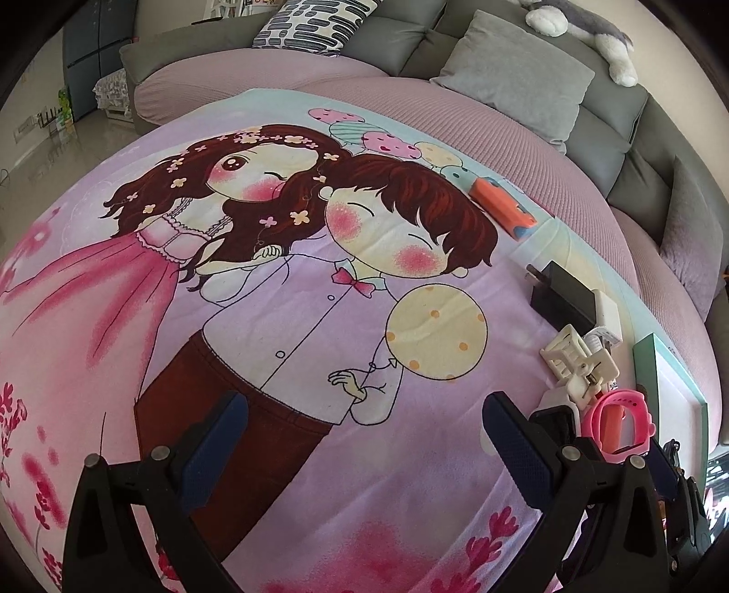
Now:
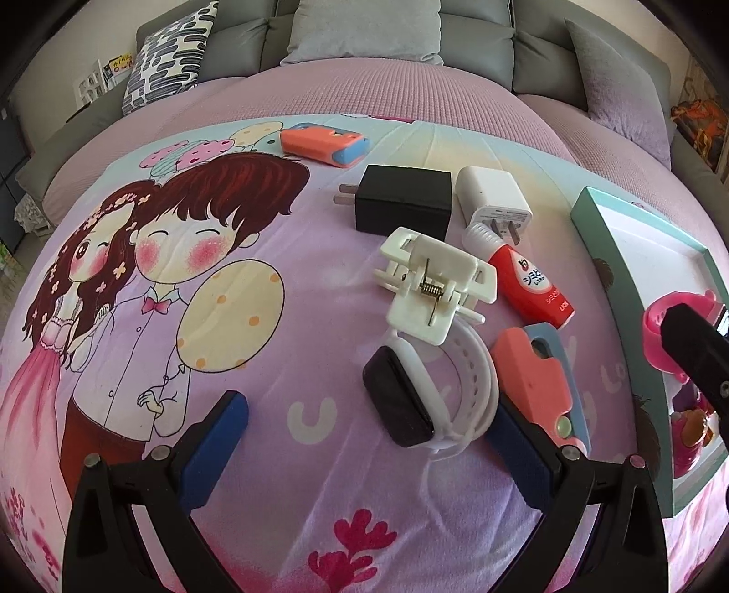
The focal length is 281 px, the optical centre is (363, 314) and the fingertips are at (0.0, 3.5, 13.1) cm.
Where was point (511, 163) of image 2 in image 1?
[610, 289]
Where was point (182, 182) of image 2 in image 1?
[379, 166]
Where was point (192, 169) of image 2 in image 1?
[386, 159]
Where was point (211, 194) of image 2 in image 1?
[416, 200]
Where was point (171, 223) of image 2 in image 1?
[376, 205]
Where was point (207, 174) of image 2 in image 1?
[406, 174]
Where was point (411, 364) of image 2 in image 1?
[577, 422]
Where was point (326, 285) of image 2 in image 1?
[513, 341]
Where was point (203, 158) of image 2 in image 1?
[395, 153]
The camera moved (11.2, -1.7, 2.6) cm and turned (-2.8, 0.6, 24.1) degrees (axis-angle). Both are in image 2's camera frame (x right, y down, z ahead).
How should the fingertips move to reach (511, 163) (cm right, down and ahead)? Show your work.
Match in image 1: (610, 289)
Lens distortion: too large to triangulate
Depth by eye ~ 20.3 cm
Right of the camera ~ 13.5 cm
Down from the camera ~ -13.7 cm
From the fingertips = (right, down, depth) - fingertips = (13.5, -13.7, 20.3) - (0.0, 3.5, 13.1) = (13.5, -17.2, 7.2) cm
Is that point where the fingertips would close? no
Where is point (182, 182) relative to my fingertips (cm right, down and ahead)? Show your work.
Match in image 1: (379, 166)
Lens distortion: too large to triangulate
Depth by eye ~ 18.7 cm
Right of the camera ~ -15.7 cm
Down from the camera ~ -11.5 cm
From the fingertips = (right, down, depth) - fingertips = (-15.7, -11.5, 18.7) - (0.0, 3.5, 13.1) = (-15.7, -15.0, 5.6) cm
Is that point where the fingertips would close? no
